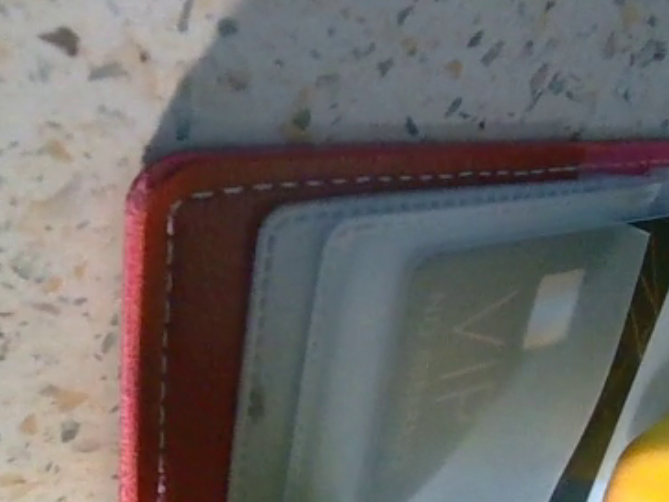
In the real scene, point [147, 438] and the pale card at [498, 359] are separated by 4.9 centimetres, point to point.
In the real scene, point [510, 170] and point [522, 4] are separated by 1.8 centimetres, point to point.
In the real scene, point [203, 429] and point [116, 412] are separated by 0.9 centimetres, point to point.
